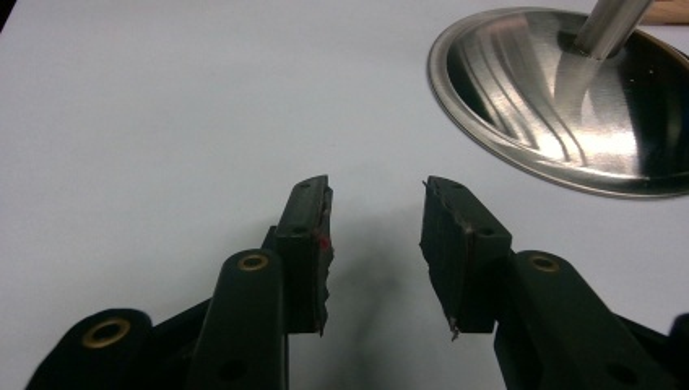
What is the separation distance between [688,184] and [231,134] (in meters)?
0.191

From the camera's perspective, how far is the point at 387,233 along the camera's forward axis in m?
0.129

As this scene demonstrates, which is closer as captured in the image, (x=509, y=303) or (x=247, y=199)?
(x=509, y=303)

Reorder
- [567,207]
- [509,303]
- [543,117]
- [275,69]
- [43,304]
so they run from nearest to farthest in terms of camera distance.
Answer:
[509,303] < [43,304] < [567,207] < [543,117] < [275,69]

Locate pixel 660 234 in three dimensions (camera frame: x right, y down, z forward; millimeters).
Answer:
(116, 14, 129)

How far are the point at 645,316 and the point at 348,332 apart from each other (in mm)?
94

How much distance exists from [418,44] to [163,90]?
14.1 centimetres

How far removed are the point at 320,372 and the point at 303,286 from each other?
0.043 metres

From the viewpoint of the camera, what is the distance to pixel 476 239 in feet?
0.225

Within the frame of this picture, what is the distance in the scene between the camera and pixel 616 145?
0.492ft

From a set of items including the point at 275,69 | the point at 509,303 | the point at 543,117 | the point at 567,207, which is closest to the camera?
the point at 509,303

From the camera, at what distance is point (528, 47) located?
0.189 meters

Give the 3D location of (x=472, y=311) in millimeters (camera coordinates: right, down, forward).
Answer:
(26, 24, 72)

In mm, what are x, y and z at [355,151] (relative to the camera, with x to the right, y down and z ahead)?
(5, -19, 153)

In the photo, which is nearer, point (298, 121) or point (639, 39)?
point (298, 121)

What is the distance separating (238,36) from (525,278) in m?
0.205

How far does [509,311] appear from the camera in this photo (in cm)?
6.3

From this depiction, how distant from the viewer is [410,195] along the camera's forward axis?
13.9 centimetres

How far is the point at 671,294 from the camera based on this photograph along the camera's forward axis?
11.6cm

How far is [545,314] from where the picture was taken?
53 millimetres

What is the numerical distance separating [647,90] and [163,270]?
227 millimetres

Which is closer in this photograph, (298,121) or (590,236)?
(590,236)

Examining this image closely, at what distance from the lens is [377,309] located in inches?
4.42
